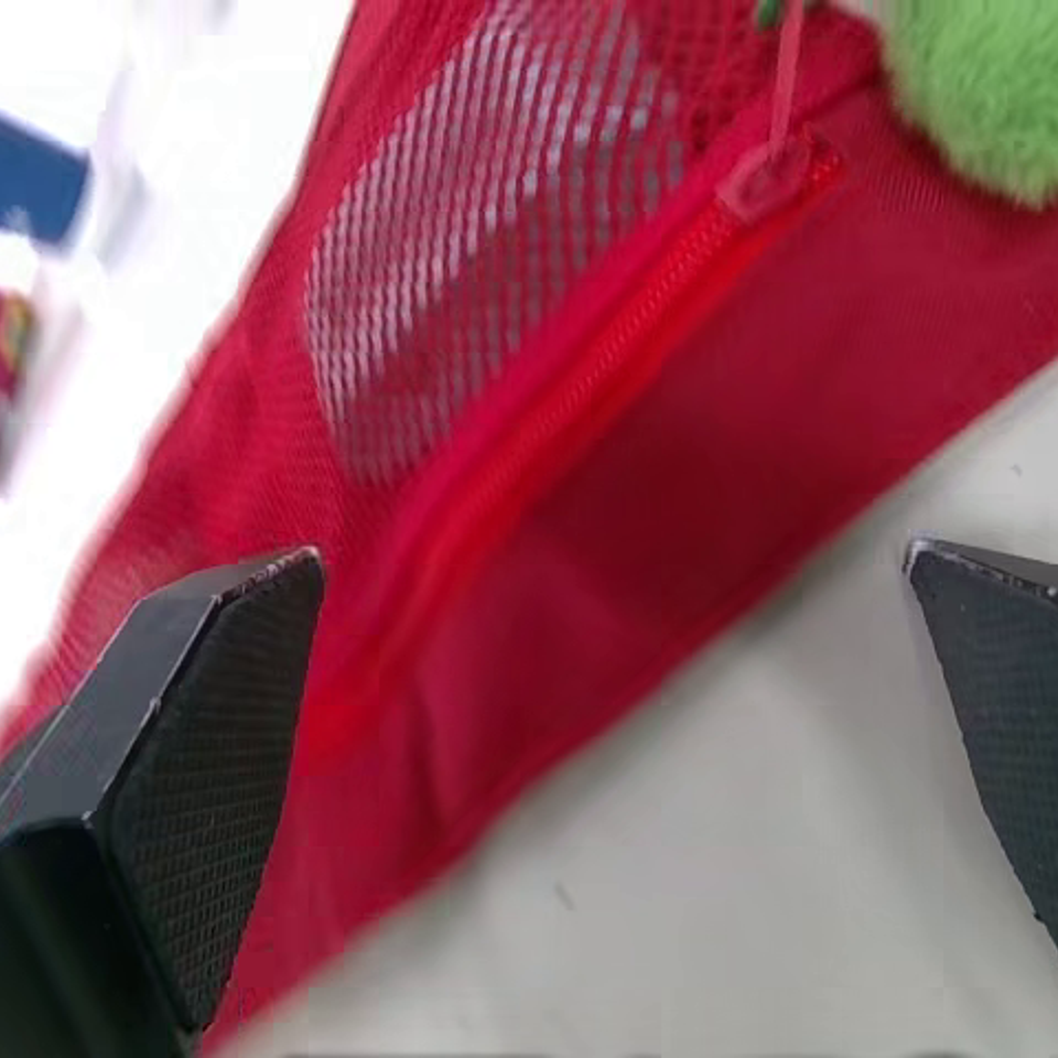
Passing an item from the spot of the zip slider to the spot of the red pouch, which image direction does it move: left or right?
Left.
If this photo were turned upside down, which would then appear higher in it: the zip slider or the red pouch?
The red pouch.
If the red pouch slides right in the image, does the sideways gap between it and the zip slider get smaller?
Yes.
